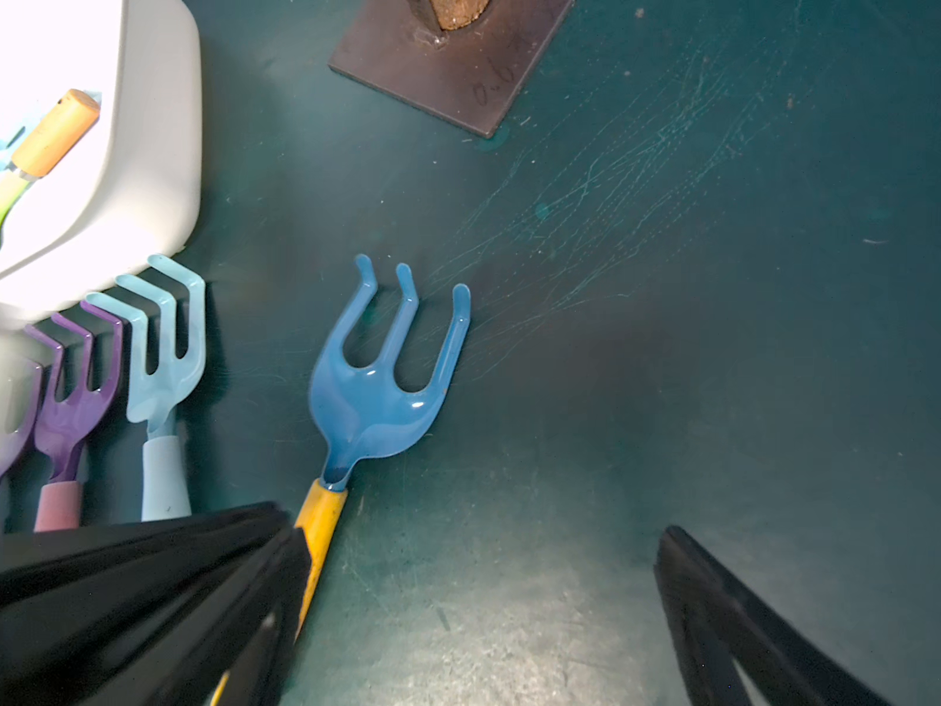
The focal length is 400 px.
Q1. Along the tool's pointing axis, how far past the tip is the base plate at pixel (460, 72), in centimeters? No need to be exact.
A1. Projected onto the approach axis, the distance from the fingertips to the base plate at pixel (460, 72) comes to 23cm.

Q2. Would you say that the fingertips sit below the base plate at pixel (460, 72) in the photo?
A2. Yes.

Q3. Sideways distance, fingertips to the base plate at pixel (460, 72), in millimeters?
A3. Measured sideways from the fingers, the position of the base plate at pixel (460, 72) is 10mm left.

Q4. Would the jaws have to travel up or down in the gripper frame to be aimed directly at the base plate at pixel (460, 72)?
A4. In the gripper's frame, pointing straight at the base plate at pixel (460, 72) requires the gripper to move up.

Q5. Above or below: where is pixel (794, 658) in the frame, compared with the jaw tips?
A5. Pixel (794, 658) appears below the jaw tips in the frame.

